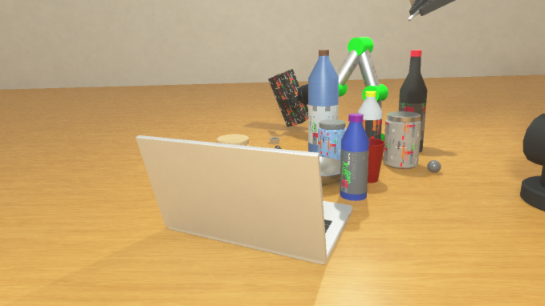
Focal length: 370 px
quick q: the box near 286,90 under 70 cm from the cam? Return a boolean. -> False
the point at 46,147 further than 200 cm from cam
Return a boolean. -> False
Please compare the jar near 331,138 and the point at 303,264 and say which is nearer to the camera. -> The point at 303,264
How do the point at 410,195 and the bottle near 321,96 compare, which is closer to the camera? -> The point at 410,195
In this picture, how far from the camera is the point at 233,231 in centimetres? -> 61.2 cm
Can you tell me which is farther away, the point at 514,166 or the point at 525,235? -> The point at 514,166
